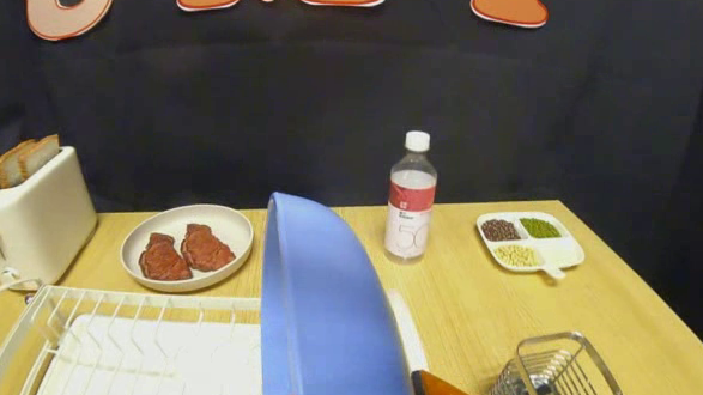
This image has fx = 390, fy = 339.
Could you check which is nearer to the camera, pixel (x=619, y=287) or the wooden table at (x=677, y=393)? The wooden table at (x=677, y=393), I think.
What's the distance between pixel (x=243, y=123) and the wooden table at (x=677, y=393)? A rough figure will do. It's about 79 cm.
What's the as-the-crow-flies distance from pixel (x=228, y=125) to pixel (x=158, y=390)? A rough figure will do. That's roughly 50 cm.
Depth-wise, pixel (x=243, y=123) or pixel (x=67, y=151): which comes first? Pretty sure it's pixel (x=67, y=151).
